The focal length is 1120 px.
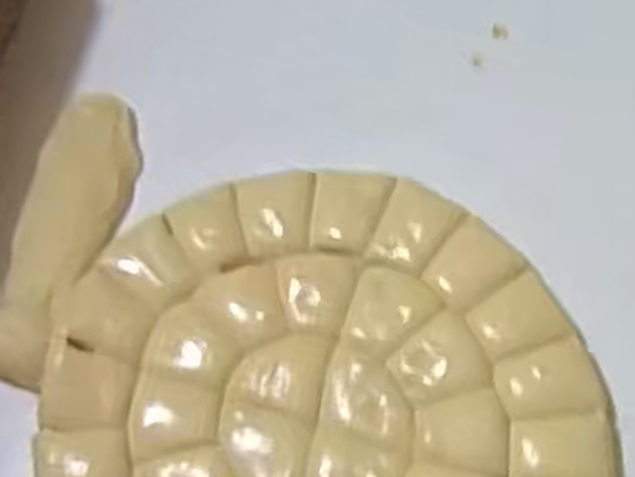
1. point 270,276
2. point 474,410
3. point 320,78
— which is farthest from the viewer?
point 320,78

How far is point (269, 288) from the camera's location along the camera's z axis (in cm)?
63.1

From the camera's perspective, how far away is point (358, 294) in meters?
0.618

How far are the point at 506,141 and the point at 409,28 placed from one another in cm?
10.0

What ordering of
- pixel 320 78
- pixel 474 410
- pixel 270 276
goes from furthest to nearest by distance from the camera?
1. pixel 320 78
2. pixel 270 276
3. pixel 474 410

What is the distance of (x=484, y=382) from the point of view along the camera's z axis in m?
0.580

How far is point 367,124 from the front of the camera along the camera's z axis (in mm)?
758

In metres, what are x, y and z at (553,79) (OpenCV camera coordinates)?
(0.161, -0.108, 0.761)

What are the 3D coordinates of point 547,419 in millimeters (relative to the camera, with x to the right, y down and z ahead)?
(119, 93, 568)

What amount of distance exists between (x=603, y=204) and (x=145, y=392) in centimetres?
34.5

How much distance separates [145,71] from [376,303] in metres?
0.219

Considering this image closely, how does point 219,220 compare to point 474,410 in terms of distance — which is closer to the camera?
point 474,410

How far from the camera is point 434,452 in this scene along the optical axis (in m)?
0.569

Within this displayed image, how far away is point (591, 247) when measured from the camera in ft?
2.527

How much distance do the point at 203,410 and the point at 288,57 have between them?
24.8cm

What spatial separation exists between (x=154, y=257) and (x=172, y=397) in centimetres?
8.2

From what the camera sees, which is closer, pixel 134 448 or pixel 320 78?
pixel 134 448

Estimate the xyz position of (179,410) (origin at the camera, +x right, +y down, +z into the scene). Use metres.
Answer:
(-0.072, 0.091, 0.608)

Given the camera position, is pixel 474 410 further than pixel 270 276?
No

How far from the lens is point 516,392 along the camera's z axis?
1.887 ft

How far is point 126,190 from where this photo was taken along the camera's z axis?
69.0 cm

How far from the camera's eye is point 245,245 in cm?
64.3

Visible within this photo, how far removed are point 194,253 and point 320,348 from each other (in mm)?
92
